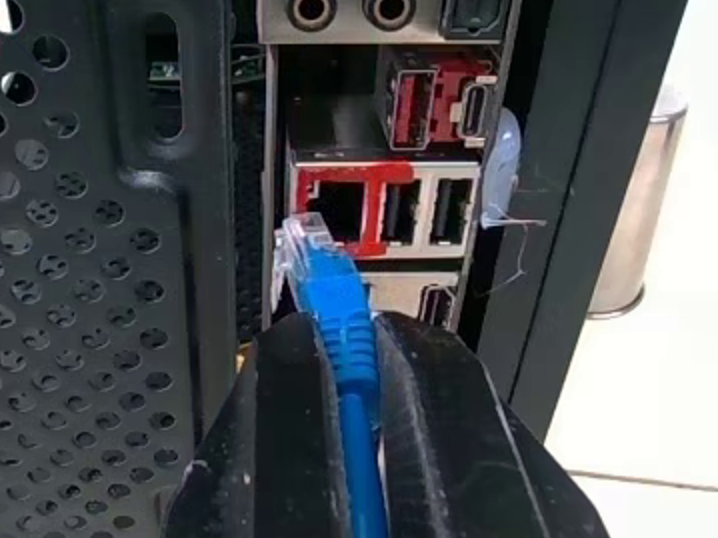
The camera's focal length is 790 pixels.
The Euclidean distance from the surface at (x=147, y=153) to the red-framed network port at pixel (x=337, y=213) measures 4 centimeters.
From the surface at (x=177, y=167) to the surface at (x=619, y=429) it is 19 centimeters.
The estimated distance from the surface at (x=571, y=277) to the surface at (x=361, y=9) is 7 centimeters.
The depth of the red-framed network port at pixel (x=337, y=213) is 14 centimeters.
